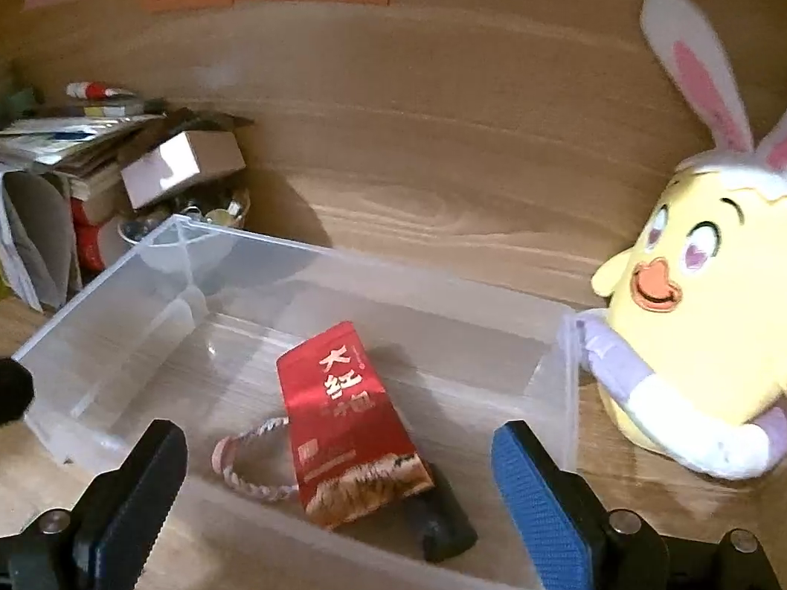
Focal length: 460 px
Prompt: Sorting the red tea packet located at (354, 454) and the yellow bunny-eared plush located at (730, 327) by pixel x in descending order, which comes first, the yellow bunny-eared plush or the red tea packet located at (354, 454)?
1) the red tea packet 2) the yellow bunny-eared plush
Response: 2

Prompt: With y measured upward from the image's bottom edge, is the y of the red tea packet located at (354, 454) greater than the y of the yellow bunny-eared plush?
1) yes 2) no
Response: 2

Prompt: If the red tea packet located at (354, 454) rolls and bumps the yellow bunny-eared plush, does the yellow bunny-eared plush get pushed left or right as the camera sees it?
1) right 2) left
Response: 1

